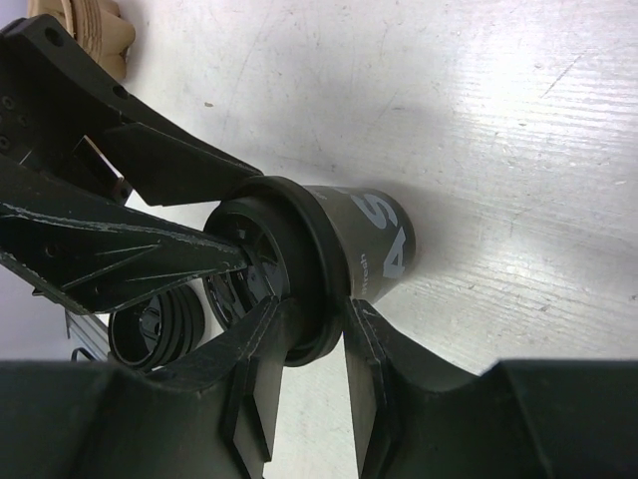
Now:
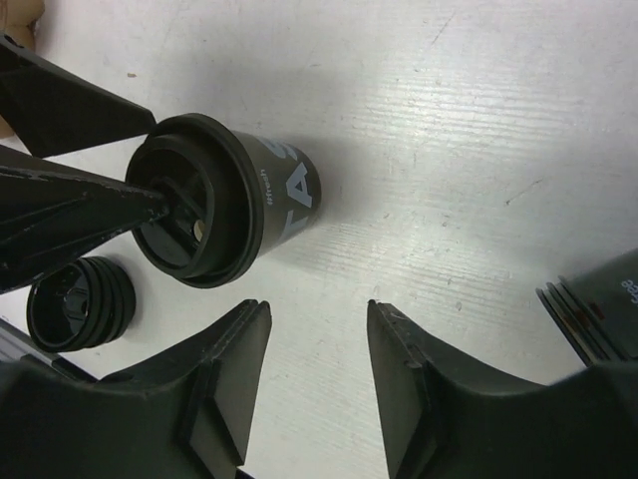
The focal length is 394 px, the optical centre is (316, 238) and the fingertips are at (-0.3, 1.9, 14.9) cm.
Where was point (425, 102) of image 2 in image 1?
[529, 162]
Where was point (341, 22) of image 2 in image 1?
[431, 61]
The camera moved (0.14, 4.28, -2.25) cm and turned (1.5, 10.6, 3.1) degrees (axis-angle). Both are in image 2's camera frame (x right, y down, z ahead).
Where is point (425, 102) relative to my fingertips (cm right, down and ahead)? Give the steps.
In image 1: (529, 162)
Lens distortion: small
With the camera's turn undone = (529, 162) rotated by (-1.5, -10.6, -3.1) degrees = (438, 169)
Disparity in y = 169 - 102 = 67 px
Pixels from centre = 169 - 238 = -69 px
Depth = (focal length × move down - pixels from centre × move ahead) / disparity = (394 × 4.28 - (-69) × (-2.25)) / 67 = (1686.32 - 155.25) / 67 = 1531.07 / 67 = 22.9 cm
Right of the camera = (x - centre x) × depth / focal length = (425 - 316) × 22.9 / 394 = 6.3 cm
Down from the camera = (y - centre y) × depth / focal length = (102 - 238) × 22.9 / 394 = -7.9 cm
From the fingertips = (right, down, depth) - fingertips = (6.3, -7.9, 22.9) - (-0.3, 1.9, 14.9) = (6.6, -9.8, 8.0) cm
Would closing now pinch that exact spot? no
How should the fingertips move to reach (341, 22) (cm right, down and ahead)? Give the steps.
In image 1: (431, 61)
Lens distortion: small
With the camera's turn undone = (431, 61) rotated by (-1.5, -10.6, -3.1) degrees = (345, 75)
Disparity in y = 75 - 22 = 53 px
Pixels from centre = 75 - 238 = -163 px
Depth = (focal length × move down - pixels from centre × move ahead) / disparity = (394 × 4.28 - (-163) × (-2.25)) / 53 = (1686.32 - 366.75) / 53 = 1319.57 / 53 = 24.9 cm
Right of the camera ≈ 1.6 cm
Down from the camera ≈ -13.8 cm
From the fingertips = (right, down, depth) - fingertips = (1.6, -13.8, 24.9) - (-0.3, 1.9, 14.9) = (1.9, -15.7, 10.0) cm
Would closing now pinch that exact spot? no
